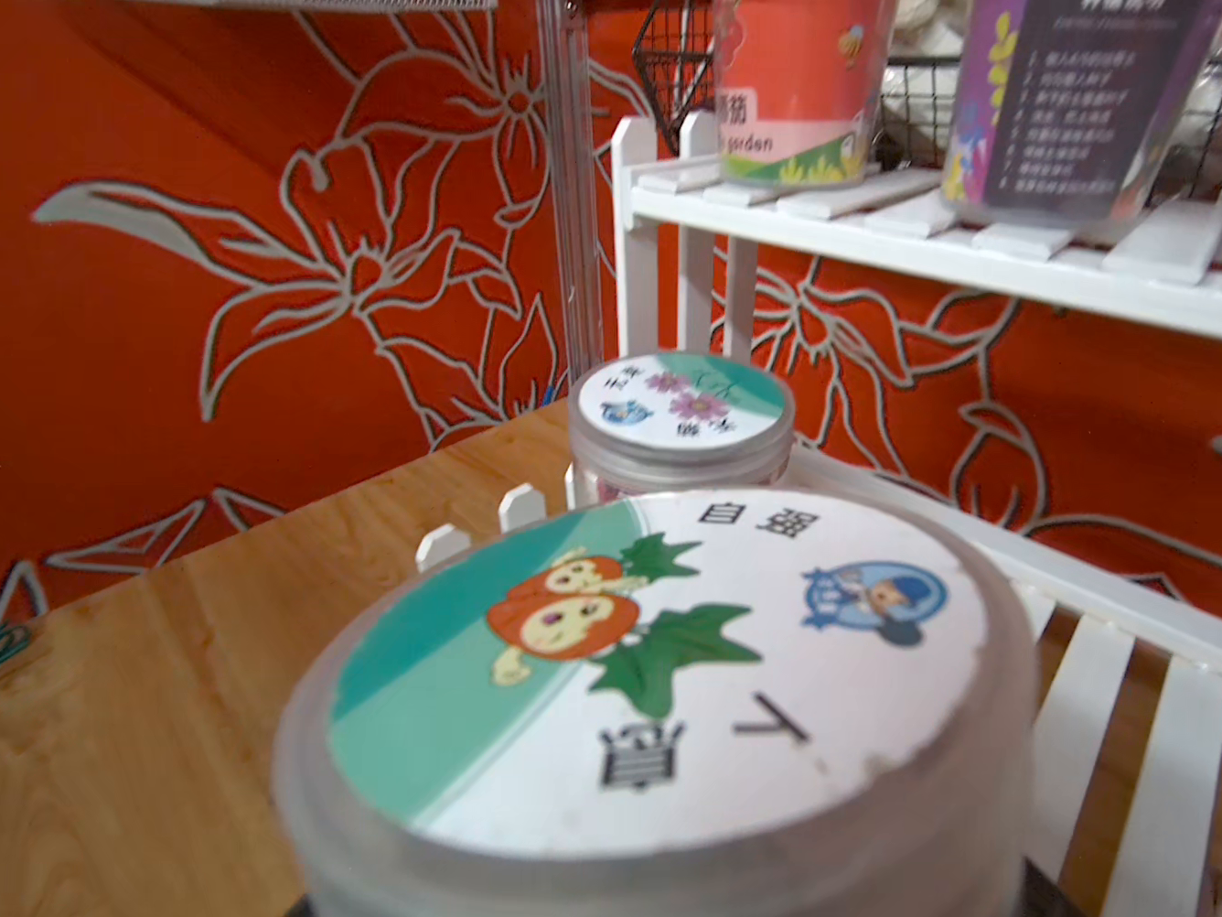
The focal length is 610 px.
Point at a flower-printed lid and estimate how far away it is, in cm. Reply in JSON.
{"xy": [666, 400], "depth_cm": 22.4}
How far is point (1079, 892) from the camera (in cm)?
17.9
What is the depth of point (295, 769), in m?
0.06
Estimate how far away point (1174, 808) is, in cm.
19.3
